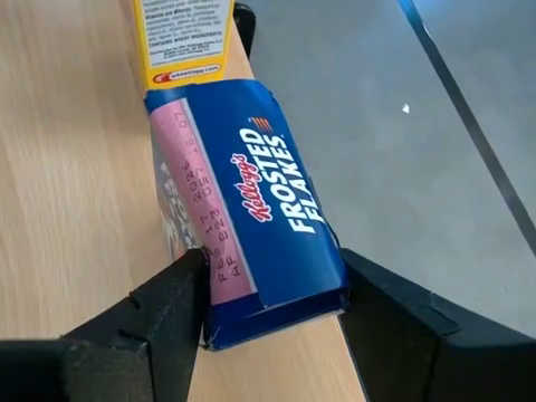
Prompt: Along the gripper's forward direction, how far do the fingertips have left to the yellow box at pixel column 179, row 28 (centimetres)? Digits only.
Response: 7.5

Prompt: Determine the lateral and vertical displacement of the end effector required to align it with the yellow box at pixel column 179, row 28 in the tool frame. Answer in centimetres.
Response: left 3.6, up 7.1

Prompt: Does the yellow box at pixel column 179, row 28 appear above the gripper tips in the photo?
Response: yes

